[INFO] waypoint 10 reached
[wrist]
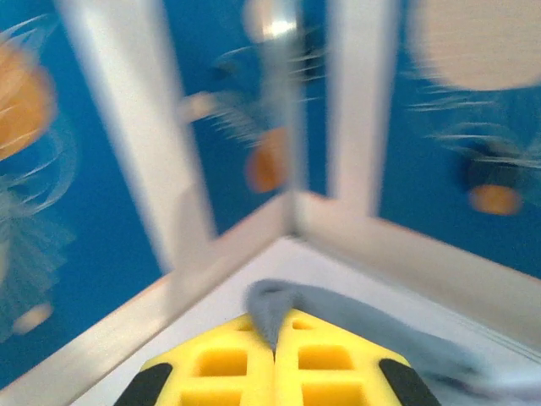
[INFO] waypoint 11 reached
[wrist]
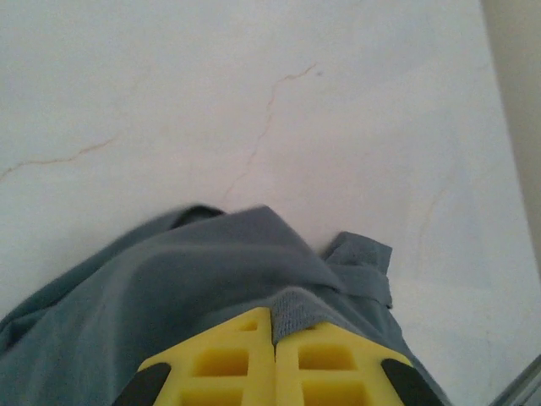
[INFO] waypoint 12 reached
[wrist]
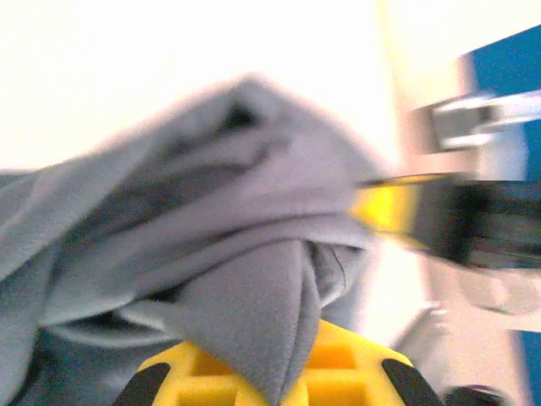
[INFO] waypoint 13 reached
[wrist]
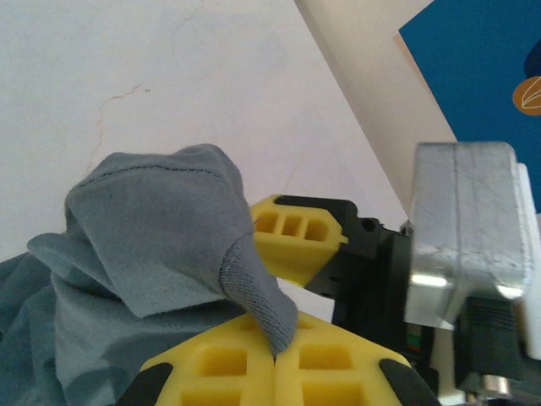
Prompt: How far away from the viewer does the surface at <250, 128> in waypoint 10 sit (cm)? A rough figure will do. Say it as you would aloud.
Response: seventy-six centimetres

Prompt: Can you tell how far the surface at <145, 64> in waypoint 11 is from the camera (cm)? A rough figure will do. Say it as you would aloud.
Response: twenty-seven centimetres

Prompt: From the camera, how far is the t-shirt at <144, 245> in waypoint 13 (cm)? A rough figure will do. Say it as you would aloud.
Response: nine centimetres

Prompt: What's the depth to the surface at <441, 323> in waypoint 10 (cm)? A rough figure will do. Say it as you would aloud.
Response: sixty-eight centimetres

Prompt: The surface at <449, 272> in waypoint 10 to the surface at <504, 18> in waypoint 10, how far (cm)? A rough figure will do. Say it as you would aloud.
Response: forty-nine centimetres

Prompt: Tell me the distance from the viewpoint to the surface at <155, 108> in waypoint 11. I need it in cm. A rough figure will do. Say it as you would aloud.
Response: twenty-seven centimetres

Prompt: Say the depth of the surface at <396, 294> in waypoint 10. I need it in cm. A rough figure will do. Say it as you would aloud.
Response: seventy-five centimetres

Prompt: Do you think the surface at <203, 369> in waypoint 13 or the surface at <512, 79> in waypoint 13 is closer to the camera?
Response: the surface at <203, 369> in waypoint 13

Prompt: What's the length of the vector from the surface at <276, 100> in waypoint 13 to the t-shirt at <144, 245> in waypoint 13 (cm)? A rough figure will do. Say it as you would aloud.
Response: fifty centimetres

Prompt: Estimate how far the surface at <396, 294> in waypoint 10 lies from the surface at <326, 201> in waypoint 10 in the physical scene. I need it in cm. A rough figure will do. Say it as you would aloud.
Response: twenty-eight centimetres

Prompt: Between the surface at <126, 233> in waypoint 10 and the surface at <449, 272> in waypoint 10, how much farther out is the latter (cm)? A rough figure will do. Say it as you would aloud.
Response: twelve centimetres

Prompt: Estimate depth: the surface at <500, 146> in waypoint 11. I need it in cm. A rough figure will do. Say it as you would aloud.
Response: fifty-five centimetres

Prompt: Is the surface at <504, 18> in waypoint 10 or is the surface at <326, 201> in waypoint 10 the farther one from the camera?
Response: the surface at <326, 201> in waypoint 10

